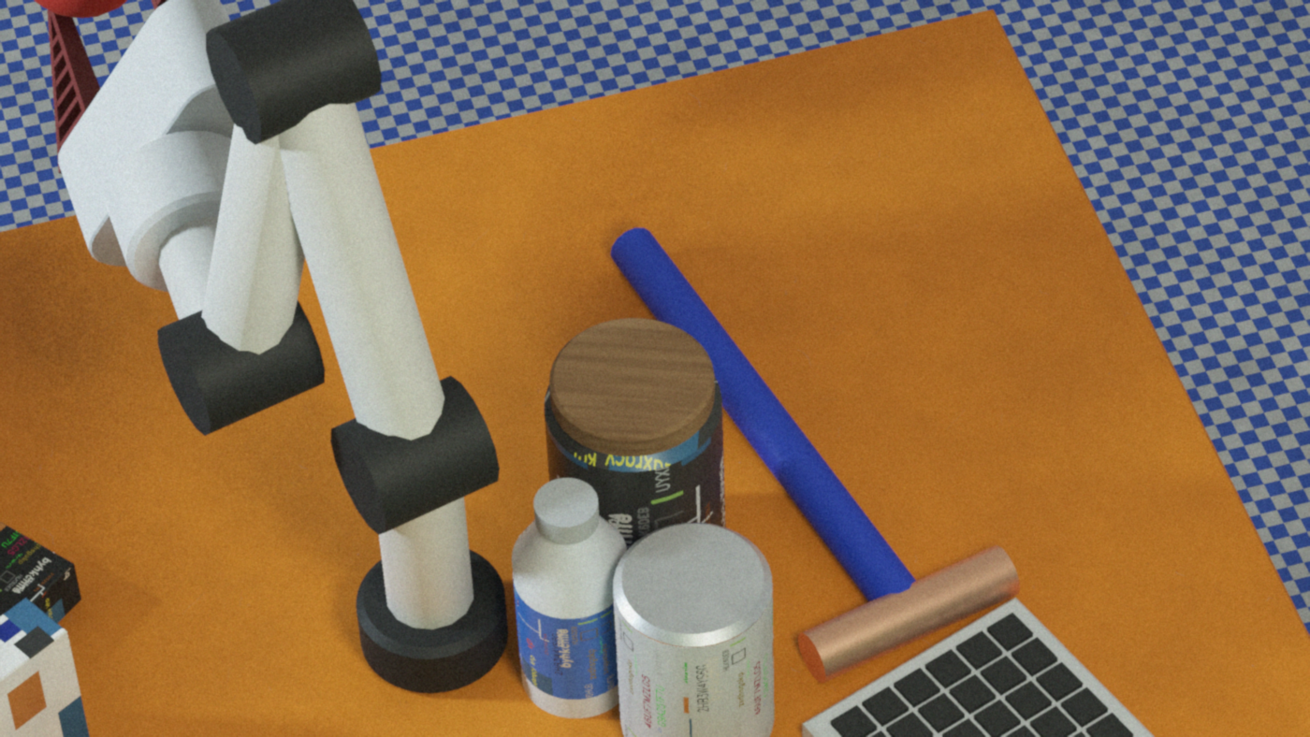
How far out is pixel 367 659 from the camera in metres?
2.066

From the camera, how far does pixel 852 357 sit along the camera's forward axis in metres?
2.198

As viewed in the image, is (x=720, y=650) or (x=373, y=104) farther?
(x=373, y=104)

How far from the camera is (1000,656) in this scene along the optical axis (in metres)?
2.047

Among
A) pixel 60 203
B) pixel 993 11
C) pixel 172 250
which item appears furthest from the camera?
pixel 60 203

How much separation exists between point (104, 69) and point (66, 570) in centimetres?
141.1

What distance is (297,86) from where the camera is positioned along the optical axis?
73.55 inches

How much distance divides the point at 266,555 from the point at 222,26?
1.134 feet

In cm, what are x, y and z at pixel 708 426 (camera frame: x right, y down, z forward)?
(2.5, 2.8, 200.6)

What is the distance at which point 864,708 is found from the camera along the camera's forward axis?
6.656ft

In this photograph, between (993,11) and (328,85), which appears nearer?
(328,85)

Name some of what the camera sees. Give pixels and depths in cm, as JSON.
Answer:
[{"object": "jar", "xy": [638, 425], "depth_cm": 198.4}, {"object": "hammer", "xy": [819, 493], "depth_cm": 210.5}]

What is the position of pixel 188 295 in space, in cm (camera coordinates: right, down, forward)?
(-21.9, -3.5, 199.0)

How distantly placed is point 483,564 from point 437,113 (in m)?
1.364

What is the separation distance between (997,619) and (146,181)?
46.3 cm

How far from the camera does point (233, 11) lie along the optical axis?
3482mm

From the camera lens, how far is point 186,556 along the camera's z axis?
6.963 ft

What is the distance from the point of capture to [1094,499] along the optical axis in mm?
2129
